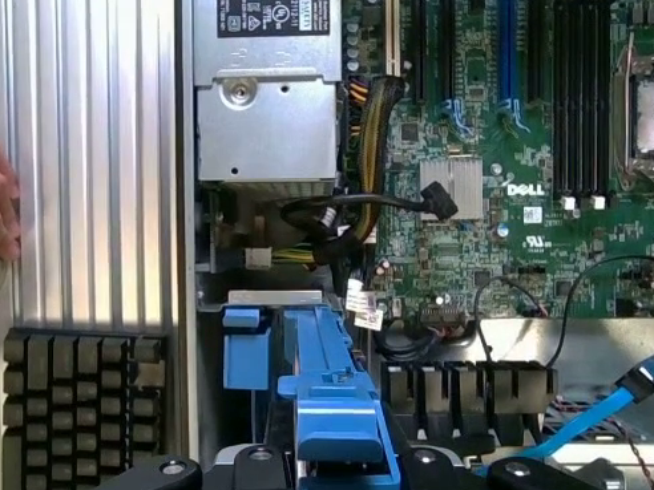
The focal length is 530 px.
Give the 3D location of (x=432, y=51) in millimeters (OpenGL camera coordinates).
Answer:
(75, 139, -387)

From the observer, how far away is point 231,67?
0.237m

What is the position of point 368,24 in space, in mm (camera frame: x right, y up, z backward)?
(29, 158, -383)

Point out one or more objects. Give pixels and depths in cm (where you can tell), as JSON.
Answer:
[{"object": "blue carrier", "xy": [338, 425]}, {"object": "blue cable", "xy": [596, 416]}, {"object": "keyboard", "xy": [83, 408], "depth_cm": 36.7}]

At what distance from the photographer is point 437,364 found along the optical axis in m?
0.329

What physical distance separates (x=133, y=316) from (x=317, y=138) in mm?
245

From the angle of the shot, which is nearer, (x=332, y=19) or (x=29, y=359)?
(x=332, y=19)

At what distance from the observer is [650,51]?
0.391 meters

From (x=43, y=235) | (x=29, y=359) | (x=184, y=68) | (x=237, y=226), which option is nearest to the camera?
(x=184, y=68)

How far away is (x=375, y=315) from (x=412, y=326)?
6.8 centimetres

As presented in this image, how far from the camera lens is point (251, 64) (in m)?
0.238

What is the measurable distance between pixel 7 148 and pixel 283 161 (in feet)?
0.957

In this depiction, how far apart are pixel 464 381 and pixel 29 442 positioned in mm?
318

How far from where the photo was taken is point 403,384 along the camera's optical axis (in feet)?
1.023

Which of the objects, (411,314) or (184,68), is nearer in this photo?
(184,68)

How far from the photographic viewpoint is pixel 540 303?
38.7 centimetres

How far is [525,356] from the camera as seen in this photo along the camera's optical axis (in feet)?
1.323

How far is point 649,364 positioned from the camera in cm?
32.1
